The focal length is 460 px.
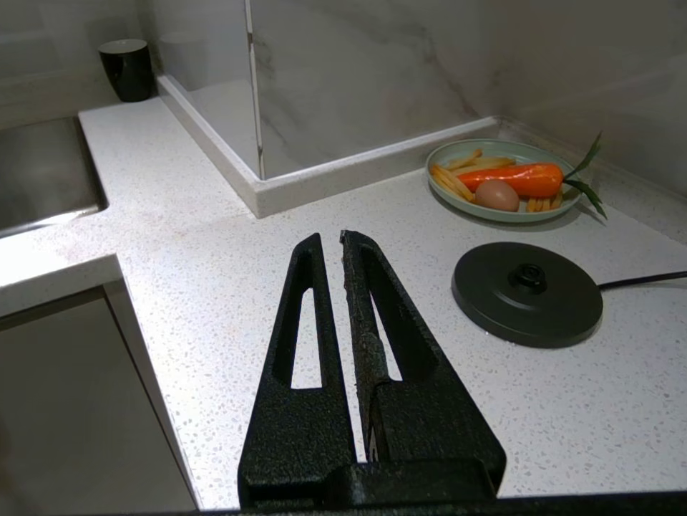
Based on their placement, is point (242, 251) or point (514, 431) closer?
point (514, 431)

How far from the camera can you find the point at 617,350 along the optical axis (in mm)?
434

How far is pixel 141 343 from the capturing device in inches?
24.07

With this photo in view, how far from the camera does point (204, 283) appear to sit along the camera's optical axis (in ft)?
1.577

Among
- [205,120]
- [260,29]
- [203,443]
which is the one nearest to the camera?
[203,443]

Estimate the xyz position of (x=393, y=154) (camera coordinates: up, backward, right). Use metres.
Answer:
(0.139, -0.636, 0.066)

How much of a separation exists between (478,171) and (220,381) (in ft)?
1.354

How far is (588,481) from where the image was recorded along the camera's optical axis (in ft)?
1.114

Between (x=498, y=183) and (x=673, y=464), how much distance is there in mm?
321

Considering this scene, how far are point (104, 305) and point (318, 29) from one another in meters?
0.412

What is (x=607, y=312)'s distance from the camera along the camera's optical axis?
468 millimetres

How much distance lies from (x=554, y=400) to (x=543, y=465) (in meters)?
0.062

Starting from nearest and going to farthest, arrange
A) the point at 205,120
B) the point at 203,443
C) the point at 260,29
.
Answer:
the point at 203,443
the point at 260,29
the point at 205,120

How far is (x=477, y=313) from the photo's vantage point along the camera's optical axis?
17.47 inches

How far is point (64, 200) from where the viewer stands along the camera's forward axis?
2.961 feet

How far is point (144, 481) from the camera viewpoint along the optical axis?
78.9 centimetres

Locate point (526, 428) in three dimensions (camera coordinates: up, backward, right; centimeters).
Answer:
(-13.2, -37.0, 14.0)

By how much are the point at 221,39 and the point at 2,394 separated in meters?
0.512

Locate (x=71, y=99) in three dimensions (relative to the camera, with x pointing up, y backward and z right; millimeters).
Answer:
(303, -844, -522)

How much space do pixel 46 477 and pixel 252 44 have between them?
0.684 metres

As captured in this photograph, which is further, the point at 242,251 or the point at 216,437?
the point at 242,251

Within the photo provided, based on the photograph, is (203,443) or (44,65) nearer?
(203,443)

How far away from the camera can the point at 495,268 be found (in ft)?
1.590
